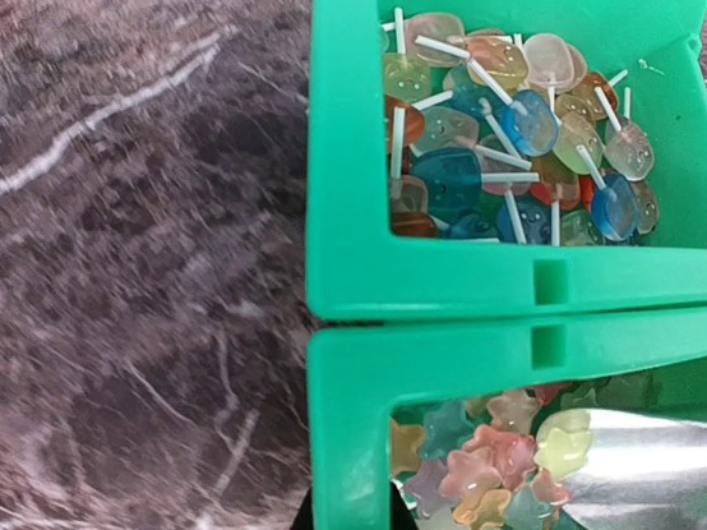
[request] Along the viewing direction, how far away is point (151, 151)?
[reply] About 17.5 centimeters
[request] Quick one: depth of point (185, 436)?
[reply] About 16.4 centimeters
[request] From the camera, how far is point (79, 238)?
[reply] About 17.1 centimeters
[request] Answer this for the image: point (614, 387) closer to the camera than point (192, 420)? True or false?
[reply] True
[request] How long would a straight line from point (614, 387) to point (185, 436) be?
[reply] About 17.0 centimeters
